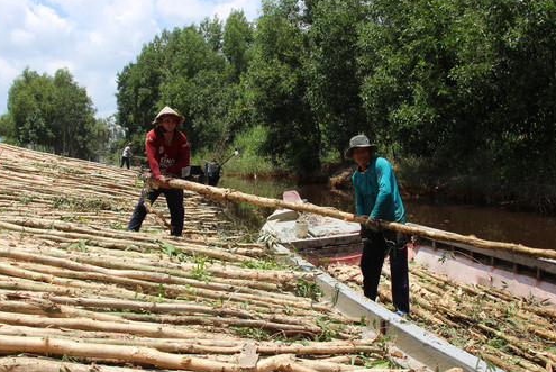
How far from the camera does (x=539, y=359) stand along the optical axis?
11.4 feet

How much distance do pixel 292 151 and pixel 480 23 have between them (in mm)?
12869

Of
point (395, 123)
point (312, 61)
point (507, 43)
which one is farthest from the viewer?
point (312, 61)

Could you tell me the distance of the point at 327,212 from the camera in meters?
4.18

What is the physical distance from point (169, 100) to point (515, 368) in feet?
131

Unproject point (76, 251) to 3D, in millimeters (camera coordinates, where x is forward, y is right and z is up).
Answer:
(3252, -1460, -473)

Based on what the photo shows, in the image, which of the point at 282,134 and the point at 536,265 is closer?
the point at 536,265

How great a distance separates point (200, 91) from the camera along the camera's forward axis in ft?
121

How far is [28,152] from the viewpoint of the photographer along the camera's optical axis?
937 cm

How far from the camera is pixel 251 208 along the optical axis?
1622cm

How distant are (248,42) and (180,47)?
690 cm

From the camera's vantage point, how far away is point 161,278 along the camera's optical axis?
2.91 meters

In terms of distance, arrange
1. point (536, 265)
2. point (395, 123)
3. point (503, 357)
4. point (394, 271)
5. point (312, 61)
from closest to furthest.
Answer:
point (503, 357) → point (394, 271) → point (536, 265) → point (395, 123) → point (312, 61)

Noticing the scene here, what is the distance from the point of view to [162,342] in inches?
82.8

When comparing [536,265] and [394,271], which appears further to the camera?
[536,265]

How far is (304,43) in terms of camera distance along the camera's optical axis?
22797 mm

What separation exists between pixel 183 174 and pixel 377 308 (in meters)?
2.75

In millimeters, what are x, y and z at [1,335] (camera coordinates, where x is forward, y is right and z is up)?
(1877, -1177, -636)

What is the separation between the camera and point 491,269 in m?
5.52

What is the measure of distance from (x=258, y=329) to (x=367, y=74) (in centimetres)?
1783

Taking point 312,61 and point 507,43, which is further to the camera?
point 312,61

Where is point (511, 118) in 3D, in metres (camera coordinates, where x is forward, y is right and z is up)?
(12.68, 6.18, 1.77)

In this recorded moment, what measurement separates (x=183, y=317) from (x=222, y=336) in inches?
10.1
